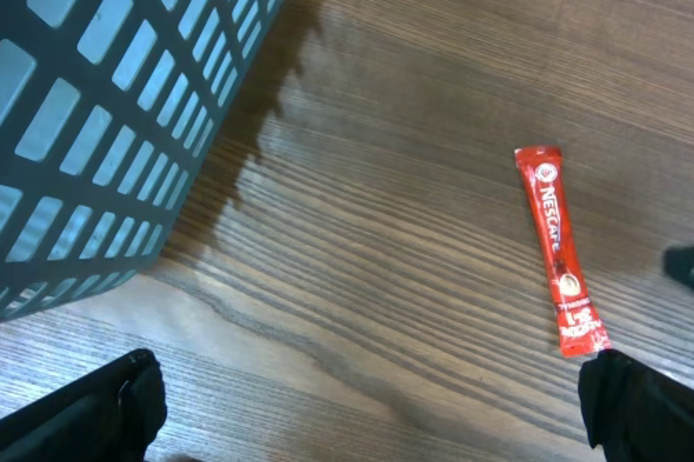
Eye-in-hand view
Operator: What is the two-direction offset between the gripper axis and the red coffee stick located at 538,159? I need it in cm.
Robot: 11.8cm right, 3.7cm down
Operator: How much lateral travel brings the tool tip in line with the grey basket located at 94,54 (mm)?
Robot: 95mm left
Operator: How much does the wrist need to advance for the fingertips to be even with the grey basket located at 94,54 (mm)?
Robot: 86mm
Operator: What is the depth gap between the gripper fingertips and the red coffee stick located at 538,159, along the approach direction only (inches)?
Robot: 9.7in
